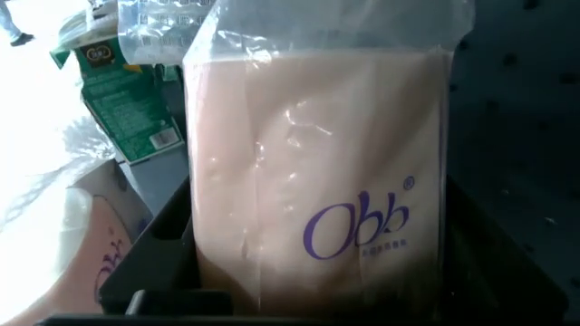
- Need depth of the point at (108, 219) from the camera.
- 18.2 centimetres
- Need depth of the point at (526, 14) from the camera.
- 16.2 centimetres
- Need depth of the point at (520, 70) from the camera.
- 17.5 centimetres
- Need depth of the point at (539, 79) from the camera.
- 16.8 centimetres
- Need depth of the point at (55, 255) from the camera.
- 14.4 centimetres
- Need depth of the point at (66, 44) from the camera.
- 36.1 centimetres
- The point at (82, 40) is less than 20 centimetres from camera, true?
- No
